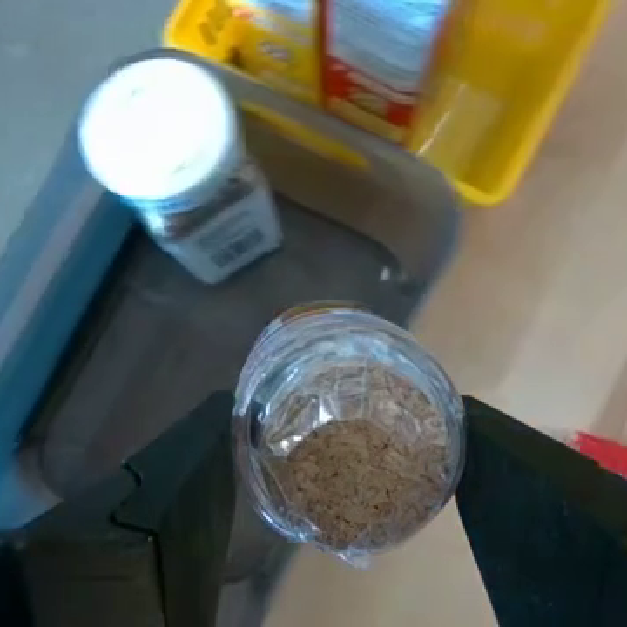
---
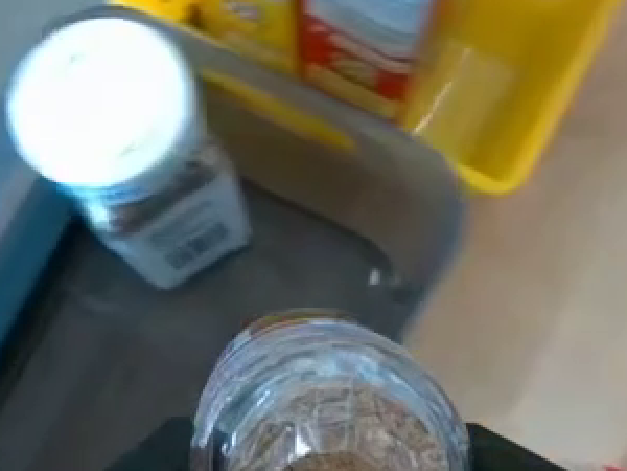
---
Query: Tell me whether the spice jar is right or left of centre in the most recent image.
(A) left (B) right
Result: (A)
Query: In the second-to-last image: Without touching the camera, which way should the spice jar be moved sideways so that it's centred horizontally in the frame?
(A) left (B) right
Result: (B)
